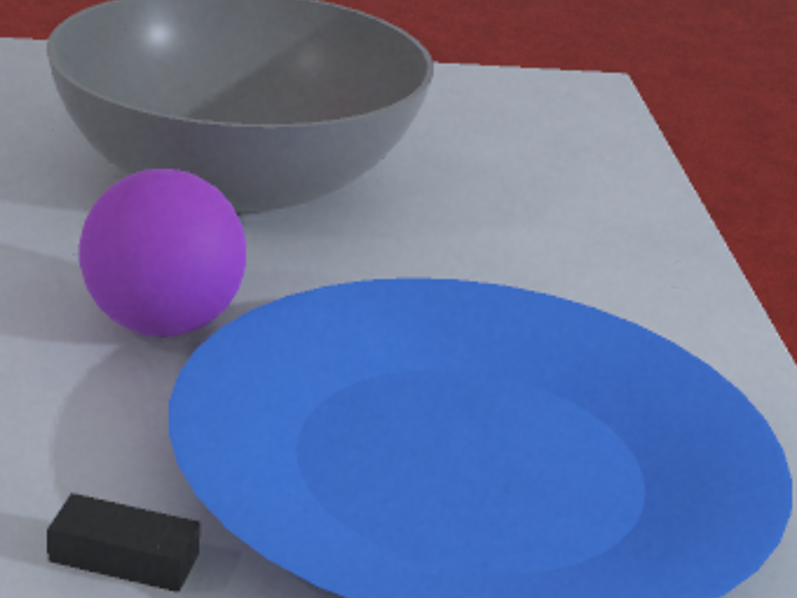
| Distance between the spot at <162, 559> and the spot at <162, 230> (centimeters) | 15 cm |
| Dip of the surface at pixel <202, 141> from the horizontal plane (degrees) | 76 degrees |
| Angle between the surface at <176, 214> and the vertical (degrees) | 54 degrees |
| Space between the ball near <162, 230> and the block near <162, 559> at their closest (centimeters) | 10 cm |
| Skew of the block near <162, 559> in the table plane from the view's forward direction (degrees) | 82 degrees |
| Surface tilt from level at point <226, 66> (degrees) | 54 degrees |
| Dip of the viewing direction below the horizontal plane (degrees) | 29 degrees |
